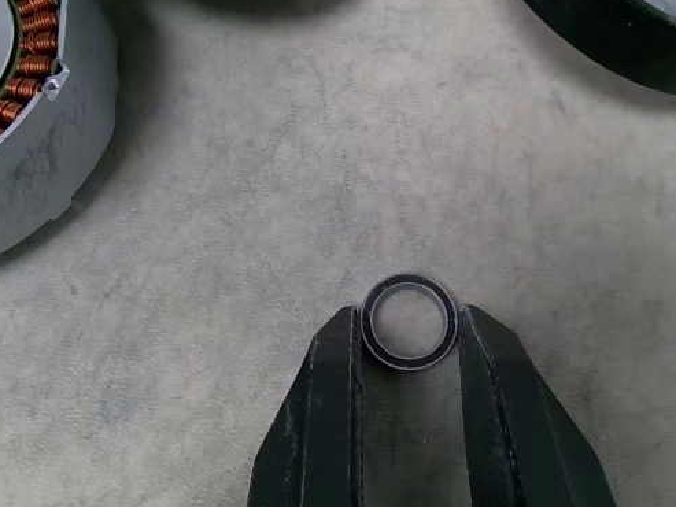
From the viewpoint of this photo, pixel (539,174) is 12.4 cm away.
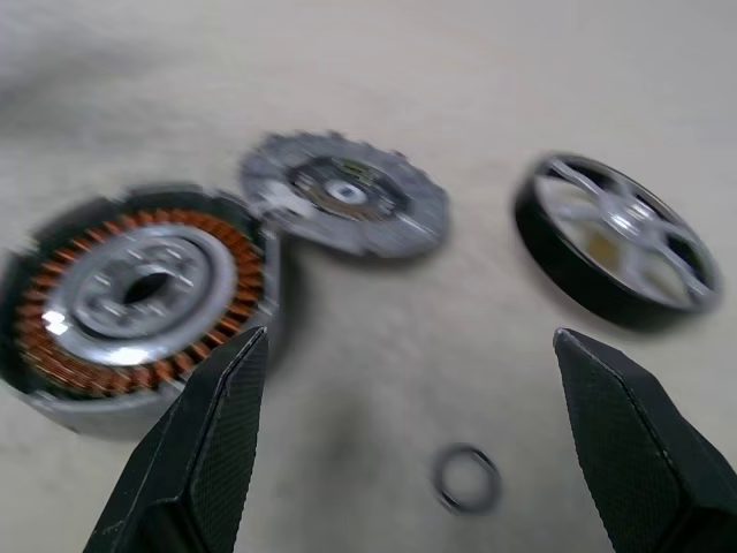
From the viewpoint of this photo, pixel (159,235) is 15.6 cm away.
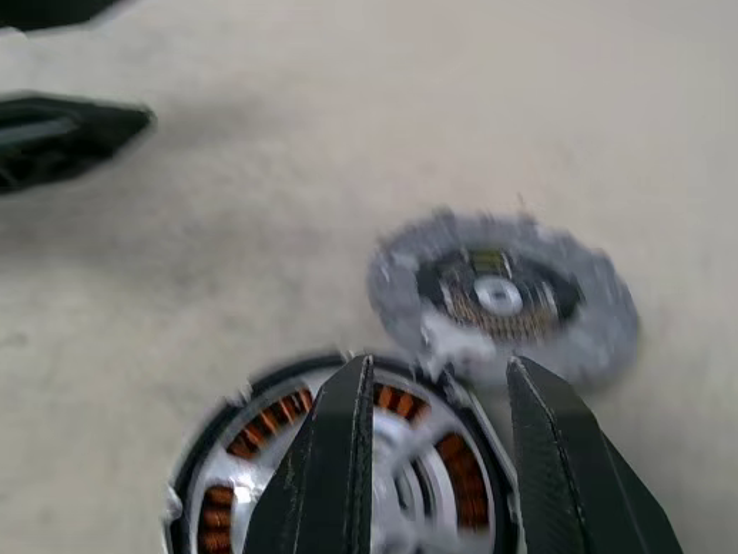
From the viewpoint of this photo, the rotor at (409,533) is 12.7 cm away.
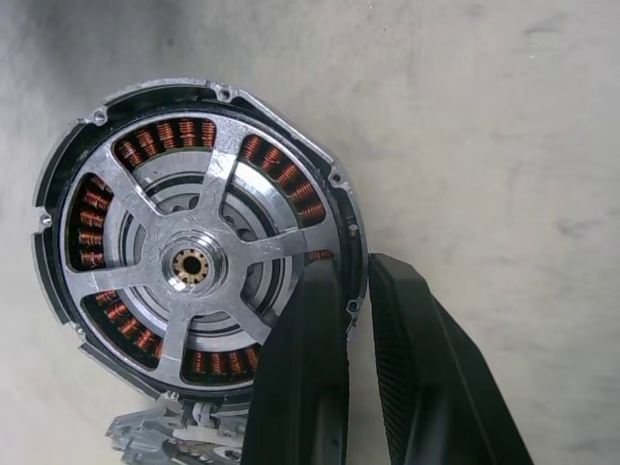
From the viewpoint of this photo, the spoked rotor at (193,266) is 10.2 cm away.
